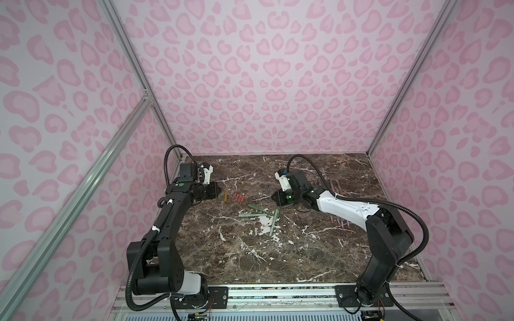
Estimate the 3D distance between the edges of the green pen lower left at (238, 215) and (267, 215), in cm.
13.7
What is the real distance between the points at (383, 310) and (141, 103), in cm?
127.2
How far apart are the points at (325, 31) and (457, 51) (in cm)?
46.8
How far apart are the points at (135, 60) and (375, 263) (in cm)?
113.0
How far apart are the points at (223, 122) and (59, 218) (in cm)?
76.3
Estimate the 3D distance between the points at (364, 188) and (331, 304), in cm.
59.1
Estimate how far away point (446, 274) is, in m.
0.764
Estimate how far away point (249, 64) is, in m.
0.881
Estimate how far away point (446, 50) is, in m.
0.750
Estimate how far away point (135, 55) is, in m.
0.828
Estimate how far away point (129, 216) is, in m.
0.846
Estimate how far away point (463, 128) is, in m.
0.699
